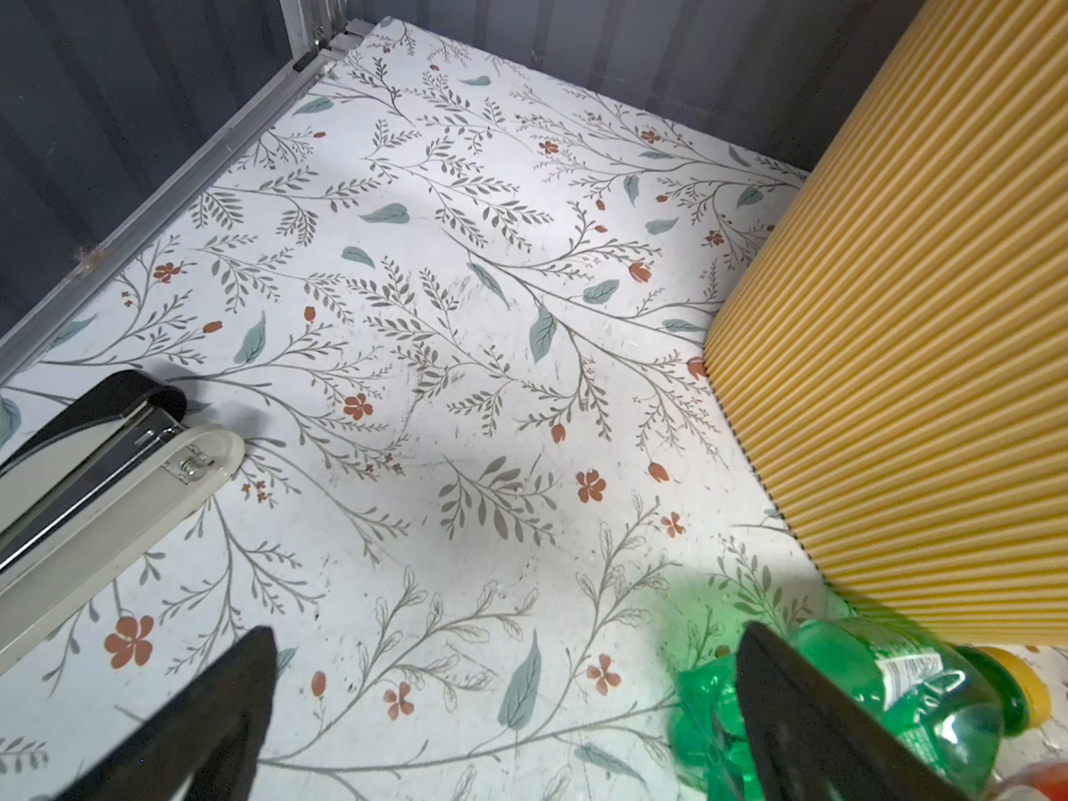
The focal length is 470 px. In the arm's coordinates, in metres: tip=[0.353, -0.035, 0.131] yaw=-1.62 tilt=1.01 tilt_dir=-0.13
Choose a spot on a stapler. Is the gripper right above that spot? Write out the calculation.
Stapler: pixel (115, 471)
Where the gripper would land: (463, 673)
Error right in the image ≈ -0.147 m
Error up in the image ≈ 0.067 m
Image right, in the arm's axes = (cos(yaw), sin(yaw)) = (cos(-1.62), sin(-1.62)) = (-0.049, -0.999)
Image up, in the arm's axes = (-sin(yaw), cos(yaw)) = (0.999, -0.049)
Move = error right × image right + error up × image up = -0.147 × (-0.049, -0.999) + 0.067 × (0.999, -0.049) = (0.074, 0.144) m
New position = tip + move = (0.353, -0.035) + (0.074, 0.144) = (0.427, 0.109) m
Length of the move = √(0.074² + 0.144²) = 0.162 m
Lined up (within 0.02 m)? 0.162 ≥ 0.02, so no
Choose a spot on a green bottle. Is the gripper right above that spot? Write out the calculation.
Green bottle: pixel (948, 699)
Where the gripper would land: (463, 673)
Error right in the image ≈ 0.192 m
Error up in the image ≈ -0.010 m
Image right, in the arm's axes = (cos(yaw), sin(yaw)) = (cos(-1.62), sin(-1.62)) = (-0.049, -0.999)
Image up, in the arm's axes = (-sin(yaw), cos(yaw)) = (0.999, -0.049)
Move = error right × image right + error up × image up = 0.192 × (-0.049, -0.999) + (-0.010) × (0.999, -0.049) = (-0.019, -0.191) m
New position = tip + move = (0.353, -0.035) + (-0.019, -0.191) = (0.334, -0.226) m
Length of the move = √((-0.019)² + (-0.191)²) = 0.192 m
Lined up (within 0.02 m)? 0.192 ≥ 0.02, so no
